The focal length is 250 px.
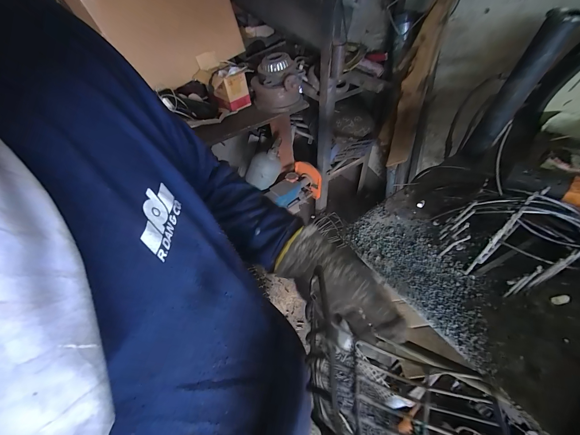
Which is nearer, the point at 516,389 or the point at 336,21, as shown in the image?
the point at 516,389

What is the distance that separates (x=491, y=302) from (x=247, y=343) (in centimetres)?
40.1

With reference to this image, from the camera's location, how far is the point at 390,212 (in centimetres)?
52.6

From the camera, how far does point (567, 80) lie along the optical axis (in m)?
0.590

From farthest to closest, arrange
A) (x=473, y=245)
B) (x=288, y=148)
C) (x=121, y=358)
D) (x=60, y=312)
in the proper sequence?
(x=288, y=148)
(x=473, y=245)
(x=121, y=358)
(x=60, y=312)

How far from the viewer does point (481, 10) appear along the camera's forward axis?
2.815ft

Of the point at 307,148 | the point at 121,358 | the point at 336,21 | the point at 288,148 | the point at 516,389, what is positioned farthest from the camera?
the point at 307,148

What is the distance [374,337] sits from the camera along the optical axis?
34.1 cm

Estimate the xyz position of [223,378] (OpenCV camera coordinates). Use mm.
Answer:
(-56, 136, 211)

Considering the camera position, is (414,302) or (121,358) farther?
(414,302)

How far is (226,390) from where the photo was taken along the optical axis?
211 mm

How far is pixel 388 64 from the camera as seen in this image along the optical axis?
3.667 ft

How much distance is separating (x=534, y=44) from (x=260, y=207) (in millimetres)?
575

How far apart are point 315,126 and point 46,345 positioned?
5.122 feet

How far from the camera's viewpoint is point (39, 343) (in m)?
0.101

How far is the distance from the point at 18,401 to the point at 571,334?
60.3 centimetres

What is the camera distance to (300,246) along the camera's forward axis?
284 mm

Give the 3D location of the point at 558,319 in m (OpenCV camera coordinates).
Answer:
(0.419, 0.159, 0.389)

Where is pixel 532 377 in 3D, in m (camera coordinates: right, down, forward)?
(0.334, 0.220, 0.343)

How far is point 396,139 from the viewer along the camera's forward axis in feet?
3.774

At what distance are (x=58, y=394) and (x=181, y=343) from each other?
0.286 ft

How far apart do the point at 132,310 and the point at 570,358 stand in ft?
1.829

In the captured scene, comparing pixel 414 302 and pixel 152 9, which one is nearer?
pixel 414 302
